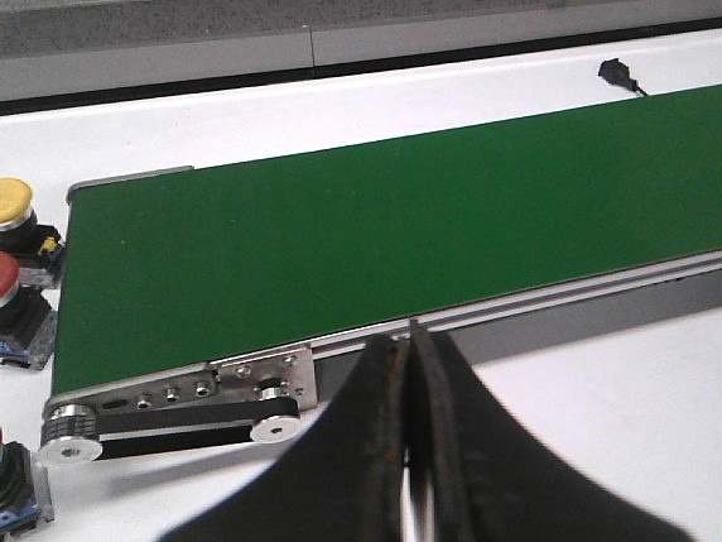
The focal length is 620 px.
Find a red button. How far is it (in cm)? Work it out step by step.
Position in the image: (9, 267)
Opposite edges: (10, 255), (10, 291)
Apparent size = 291 - 255 = 36 px
Physical size ≈ 2.2 cm
Distance = focal length · physical size / apparent size = 620 · 2.2 / 36 = 37.9 cm
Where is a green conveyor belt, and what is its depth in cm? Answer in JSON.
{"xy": [208, 263], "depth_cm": 36.3}
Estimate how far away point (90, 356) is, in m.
0.319
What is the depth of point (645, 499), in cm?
34.6
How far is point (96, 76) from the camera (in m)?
0.558
